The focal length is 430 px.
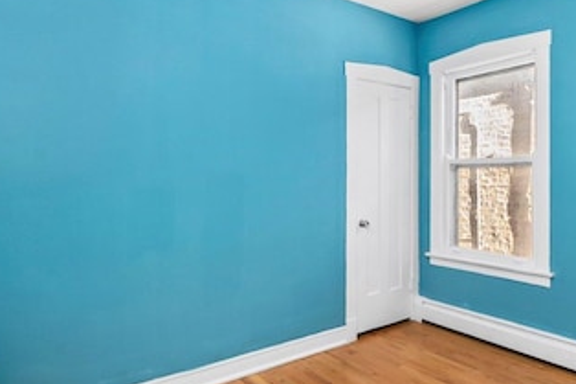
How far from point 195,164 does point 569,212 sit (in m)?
2.54

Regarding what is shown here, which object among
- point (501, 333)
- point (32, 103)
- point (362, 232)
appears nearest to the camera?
point (32, 103)

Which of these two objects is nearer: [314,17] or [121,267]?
[121,267]

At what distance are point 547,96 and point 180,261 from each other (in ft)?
8.94

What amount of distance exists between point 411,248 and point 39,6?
10.2ft

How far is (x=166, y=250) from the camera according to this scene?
2.86 meters

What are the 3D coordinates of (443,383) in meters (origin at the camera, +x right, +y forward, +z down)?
(1.03, 2.62, 1.25)

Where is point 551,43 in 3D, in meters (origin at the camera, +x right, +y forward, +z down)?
(1.88, 2.66, -1.07)

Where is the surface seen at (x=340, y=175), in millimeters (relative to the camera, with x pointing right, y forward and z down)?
(470, 3442, -134)

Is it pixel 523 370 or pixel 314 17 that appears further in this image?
pixel 314 17

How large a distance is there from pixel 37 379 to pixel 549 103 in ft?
11.4

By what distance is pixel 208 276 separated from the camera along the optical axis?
2.98 m

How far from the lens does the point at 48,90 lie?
258 centimetres

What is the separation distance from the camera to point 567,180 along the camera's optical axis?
2592 mm

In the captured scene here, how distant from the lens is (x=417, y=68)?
12.7 feet

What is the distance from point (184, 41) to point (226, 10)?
1.23 feet

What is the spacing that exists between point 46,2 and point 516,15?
2973 mm

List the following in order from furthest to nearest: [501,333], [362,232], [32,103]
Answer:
1. [362,232]
2. [501,333]
3. [32,103]

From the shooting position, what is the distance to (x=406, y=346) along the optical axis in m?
3.29

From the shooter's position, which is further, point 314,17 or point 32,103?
point 314,17

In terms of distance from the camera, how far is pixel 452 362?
9.50ft

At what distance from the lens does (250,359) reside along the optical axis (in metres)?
3.08

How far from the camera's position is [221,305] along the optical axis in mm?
3017
